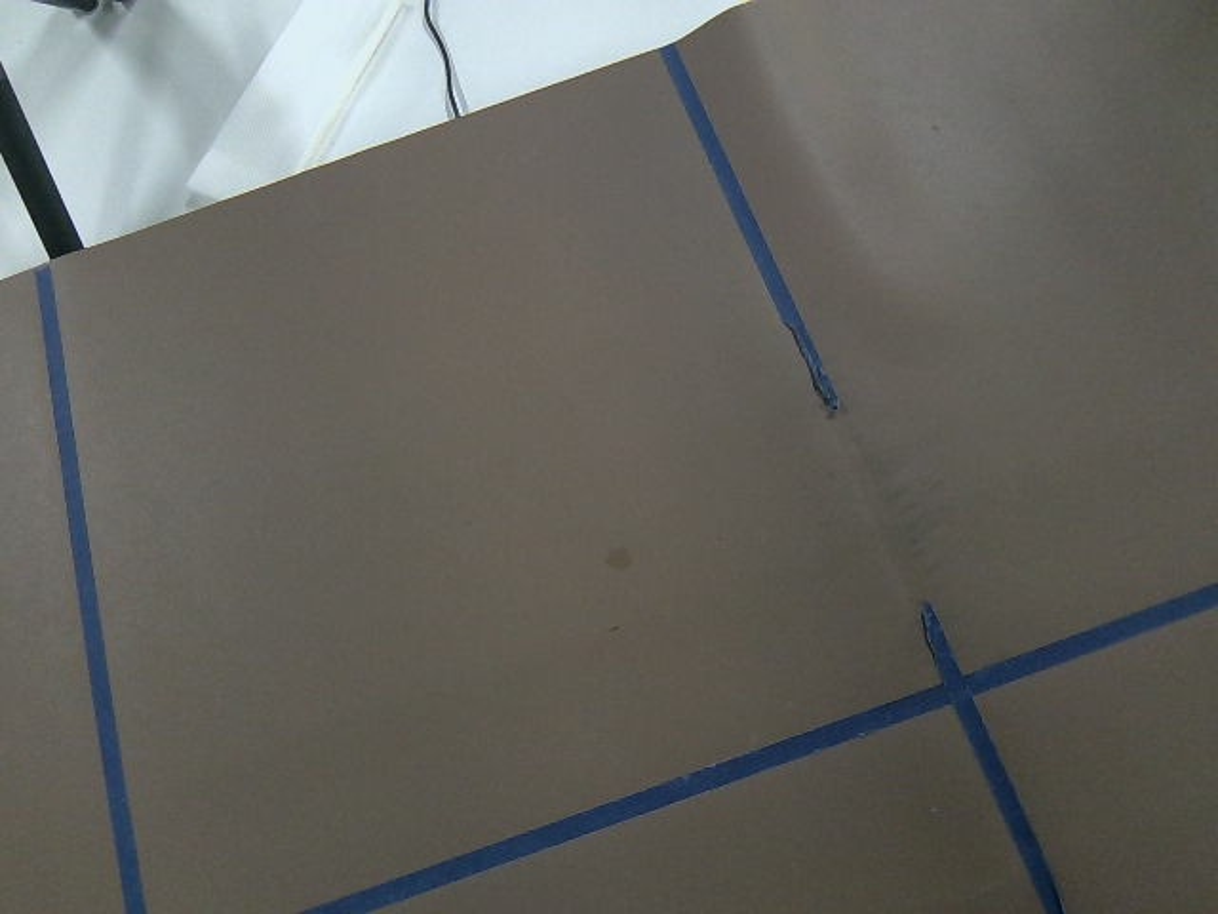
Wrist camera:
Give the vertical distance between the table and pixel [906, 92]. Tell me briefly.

It's 0 mm up.

